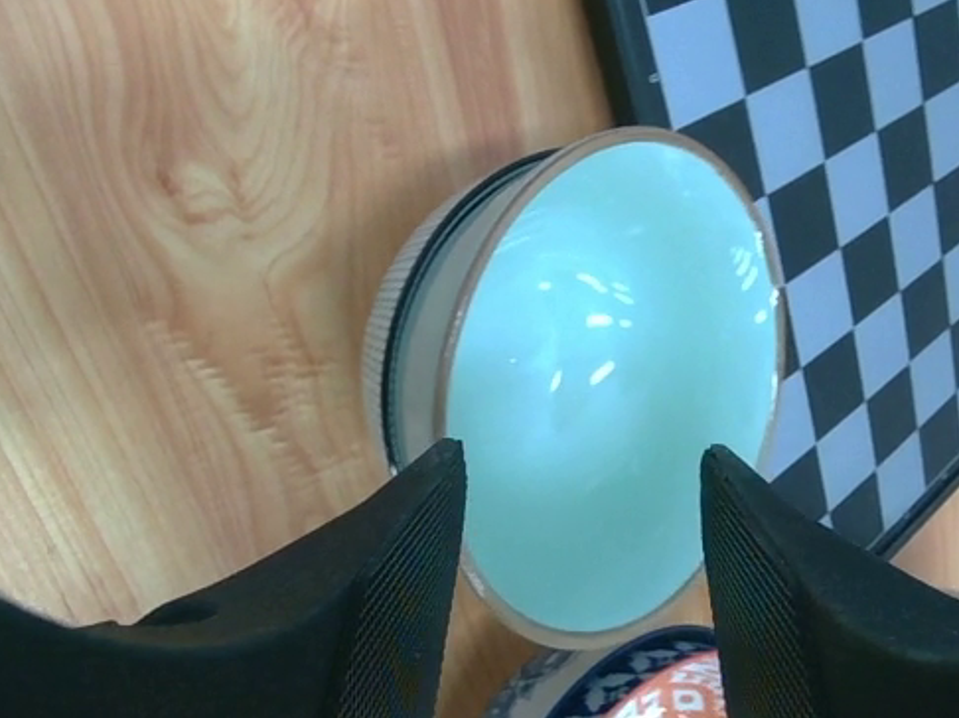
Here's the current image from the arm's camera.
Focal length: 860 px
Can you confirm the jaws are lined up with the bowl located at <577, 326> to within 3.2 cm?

nope

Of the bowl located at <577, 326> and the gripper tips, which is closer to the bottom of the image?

The gripper tips are nearer the bottom of the image than the bowl located at <577, 326>.

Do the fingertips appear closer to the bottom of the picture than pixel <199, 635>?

Nope.

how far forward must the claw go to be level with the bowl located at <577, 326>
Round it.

Close to 7 cm.

